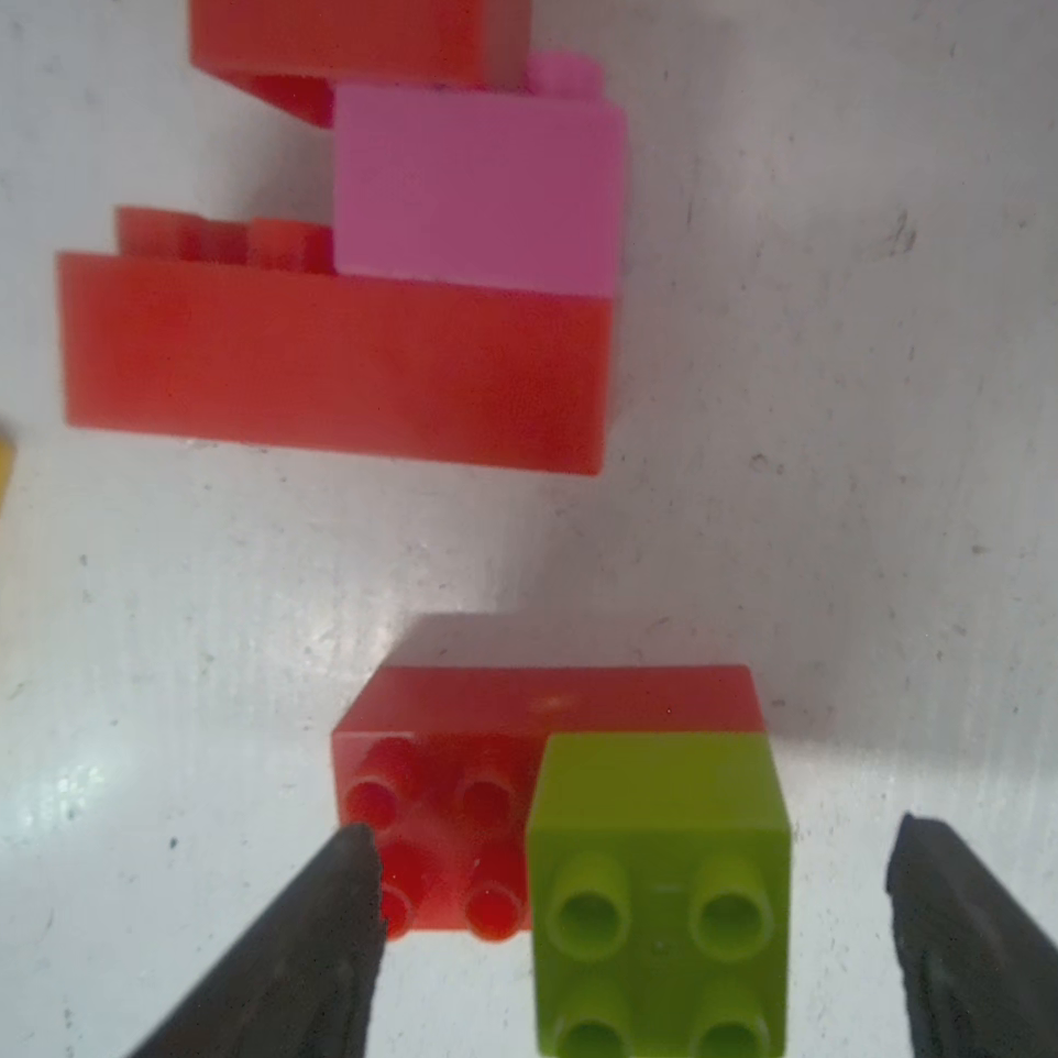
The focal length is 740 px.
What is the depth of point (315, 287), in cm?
8.4
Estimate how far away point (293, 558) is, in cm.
12.0
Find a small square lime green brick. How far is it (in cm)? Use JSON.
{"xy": [658, 841], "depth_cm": 8.4}
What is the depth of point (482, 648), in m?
0.122
